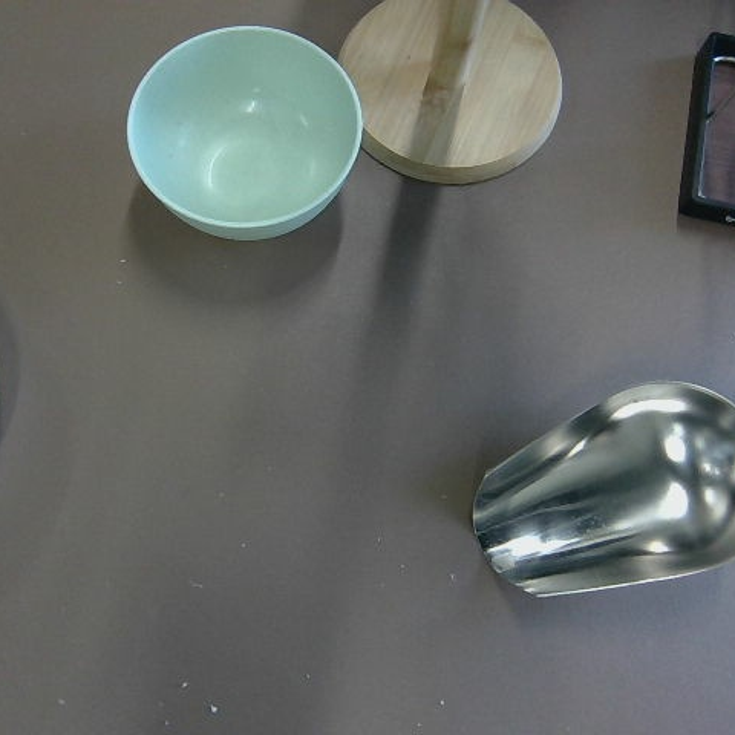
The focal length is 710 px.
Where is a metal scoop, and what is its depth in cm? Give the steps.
Pixel: (646, 489)
Edges: (625, 390), (656, 579)
Size in the image = sqrt((656 - 625)**2 + (579 - 390)**2) = 192 px
Actual size ~ 9.8 cm
Distance from the camera = focal length * actual size / size in the image = 710 * 9.8 / 192 = 36.2 cm
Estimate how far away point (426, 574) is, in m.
0.385
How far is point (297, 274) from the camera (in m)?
0.439
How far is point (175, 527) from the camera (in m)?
0.393
